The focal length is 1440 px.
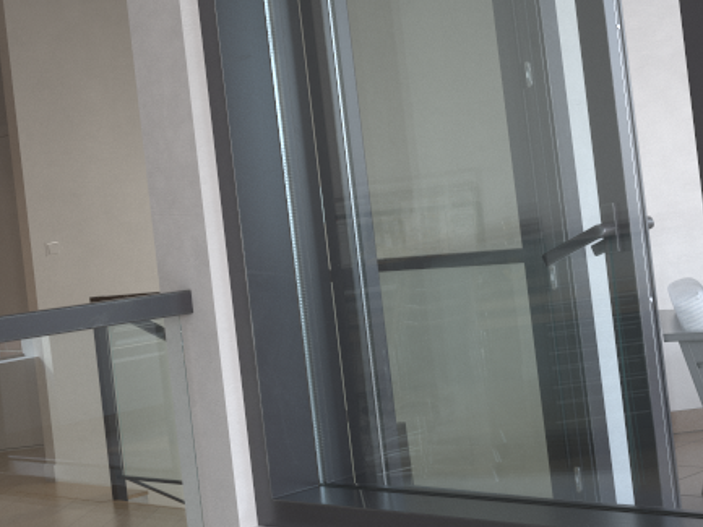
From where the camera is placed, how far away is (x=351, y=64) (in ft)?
9.34

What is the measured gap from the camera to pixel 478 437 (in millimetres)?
2675

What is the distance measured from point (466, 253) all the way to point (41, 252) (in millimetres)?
5832

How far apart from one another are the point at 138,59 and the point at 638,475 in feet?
4.69

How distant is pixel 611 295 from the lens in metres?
2.39

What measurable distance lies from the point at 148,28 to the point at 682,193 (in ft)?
4.35

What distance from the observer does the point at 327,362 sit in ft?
9.86

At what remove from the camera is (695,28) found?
204cm

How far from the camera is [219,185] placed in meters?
3.02

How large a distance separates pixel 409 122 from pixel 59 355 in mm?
824

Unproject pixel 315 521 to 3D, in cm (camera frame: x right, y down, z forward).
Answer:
(-7, 51, 288)

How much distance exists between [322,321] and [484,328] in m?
0.48

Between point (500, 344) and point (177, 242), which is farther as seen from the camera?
point (177, 242)

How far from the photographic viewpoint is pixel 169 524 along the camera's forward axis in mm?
3026

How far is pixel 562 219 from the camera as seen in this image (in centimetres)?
245

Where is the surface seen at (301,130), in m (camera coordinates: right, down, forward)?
(-0.10, -0.28, 2.99)

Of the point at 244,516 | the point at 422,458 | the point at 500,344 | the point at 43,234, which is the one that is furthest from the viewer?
the point at 43,234

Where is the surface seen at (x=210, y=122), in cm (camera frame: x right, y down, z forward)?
(-29, -29, 302)

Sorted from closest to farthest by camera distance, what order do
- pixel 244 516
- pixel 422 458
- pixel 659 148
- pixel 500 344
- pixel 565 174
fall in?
1. pixel 659 148
2. pixel 565 174
3. pixel 500 344
4. pixel 422 458
5. pixel 244 516

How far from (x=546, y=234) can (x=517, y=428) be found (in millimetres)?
367

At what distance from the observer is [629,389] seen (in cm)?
238

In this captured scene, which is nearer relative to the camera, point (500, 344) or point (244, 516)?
point (500, 344)

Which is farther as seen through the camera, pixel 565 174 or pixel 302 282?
pixel 302 282
